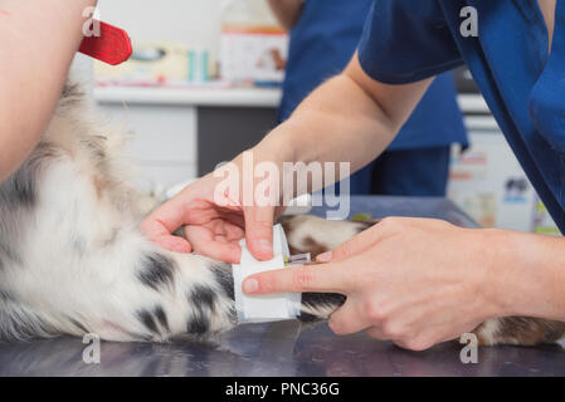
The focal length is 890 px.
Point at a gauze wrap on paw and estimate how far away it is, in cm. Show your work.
Location: (266, 302)
Opposite edges: (259, 322), (276, 225)
Span in pixels = sqrt((276 - 259)^2 + (322 - 225)^2) = 98 px
Real span ≈ 7.0 cm
Depth = focal length * real span / span in pixels = 890 * 7.0 / 98 = 63.6 cm
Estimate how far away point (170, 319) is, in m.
0.634
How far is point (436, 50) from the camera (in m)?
0.809
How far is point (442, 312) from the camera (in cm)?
60.4
